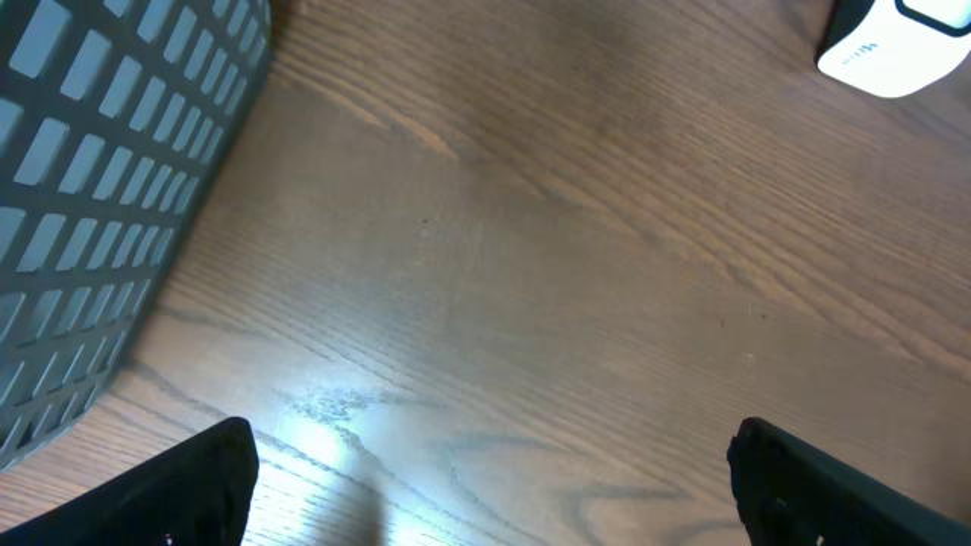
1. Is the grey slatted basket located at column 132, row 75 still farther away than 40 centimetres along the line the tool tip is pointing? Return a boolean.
False
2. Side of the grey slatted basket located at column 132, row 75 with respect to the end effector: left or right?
left
